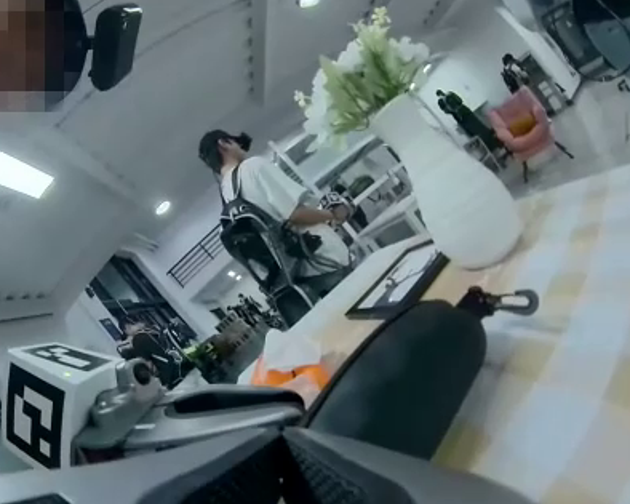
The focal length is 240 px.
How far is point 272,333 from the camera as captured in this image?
0.33 metres

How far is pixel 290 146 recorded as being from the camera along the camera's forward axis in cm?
236.6

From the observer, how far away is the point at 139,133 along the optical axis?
1.94 meters

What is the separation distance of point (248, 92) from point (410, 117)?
3175 millimetres

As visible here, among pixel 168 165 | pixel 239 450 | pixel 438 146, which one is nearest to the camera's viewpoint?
pixel 239 450

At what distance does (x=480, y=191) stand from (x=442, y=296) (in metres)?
0.12

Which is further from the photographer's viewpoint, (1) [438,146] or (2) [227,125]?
(2) [227,125]

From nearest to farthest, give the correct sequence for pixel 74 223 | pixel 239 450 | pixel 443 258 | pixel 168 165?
pixel 239 450 < pixel 443 258 < pixel 74 223 < pixel 168 165

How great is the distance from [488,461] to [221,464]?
135 mm

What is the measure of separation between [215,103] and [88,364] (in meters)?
3.07

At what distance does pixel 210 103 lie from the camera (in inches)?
94.16

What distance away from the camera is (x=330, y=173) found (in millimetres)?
2560

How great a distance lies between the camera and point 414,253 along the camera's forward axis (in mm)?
457

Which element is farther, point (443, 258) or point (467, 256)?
point (443, 258)

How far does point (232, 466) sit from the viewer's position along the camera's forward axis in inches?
2.19

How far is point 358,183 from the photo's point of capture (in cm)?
279.3

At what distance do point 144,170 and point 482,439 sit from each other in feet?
10.31

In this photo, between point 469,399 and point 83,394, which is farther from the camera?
point 469,399

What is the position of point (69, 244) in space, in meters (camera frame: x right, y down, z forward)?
(-2.698, -0.255, 1.951)

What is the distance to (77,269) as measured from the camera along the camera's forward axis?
222.3 centimetres

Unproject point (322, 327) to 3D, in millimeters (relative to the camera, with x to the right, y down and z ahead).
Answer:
(18, 162, 506)

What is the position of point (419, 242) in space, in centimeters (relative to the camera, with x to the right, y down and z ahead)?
(22.5, -2.6, 51.4)

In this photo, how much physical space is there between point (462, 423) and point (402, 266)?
0.34m
